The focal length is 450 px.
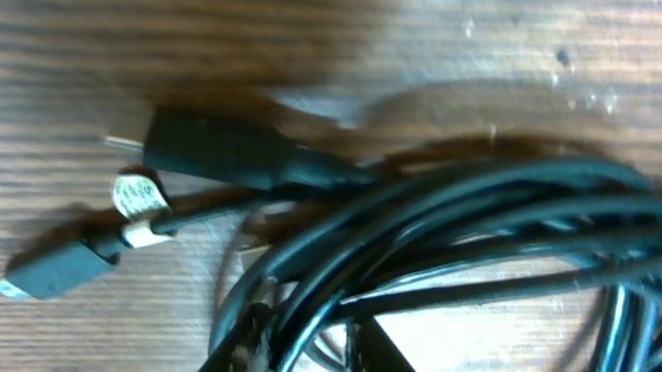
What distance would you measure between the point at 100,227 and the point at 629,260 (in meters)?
0.116

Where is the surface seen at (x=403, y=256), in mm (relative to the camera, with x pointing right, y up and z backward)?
(15, -15, -94)

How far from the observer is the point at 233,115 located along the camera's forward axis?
0.277 feet

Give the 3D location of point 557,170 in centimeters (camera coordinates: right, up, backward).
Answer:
(4.4, 0.3, -9.0)

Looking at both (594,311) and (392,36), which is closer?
(392,36)

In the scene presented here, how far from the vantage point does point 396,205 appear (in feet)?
0.294

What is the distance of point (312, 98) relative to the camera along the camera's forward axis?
0.083 m

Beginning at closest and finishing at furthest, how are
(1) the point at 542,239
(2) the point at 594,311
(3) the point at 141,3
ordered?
(3) the point at 141,3 → (1) the point at 542,239 → (2) the point at 594,311

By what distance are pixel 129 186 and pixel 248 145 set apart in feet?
0.096

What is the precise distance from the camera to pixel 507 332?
130 millimetres

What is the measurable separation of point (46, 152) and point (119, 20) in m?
0.034

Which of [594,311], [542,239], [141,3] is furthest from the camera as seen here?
[594,311]

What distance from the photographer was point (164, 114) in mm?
82

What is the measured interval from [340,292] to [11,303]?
87 millimetres

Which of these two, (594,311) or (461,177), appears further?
(594,311)

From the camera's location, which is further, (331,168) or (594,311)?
(594,311)

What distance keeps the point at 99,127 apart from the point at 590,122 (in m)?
0.096

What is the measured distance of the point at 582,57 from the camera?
81 mm

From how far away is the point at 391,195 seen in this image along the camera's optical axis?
0.298ft

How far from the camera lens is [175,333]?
0.405 feet

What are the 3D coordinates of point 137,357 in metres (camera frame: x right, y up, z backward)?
(-0.056, -0.050, -0.129)

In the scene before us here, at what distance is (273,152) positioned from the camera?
0.274 ft

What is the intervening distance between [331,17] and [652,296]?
0.332 feet
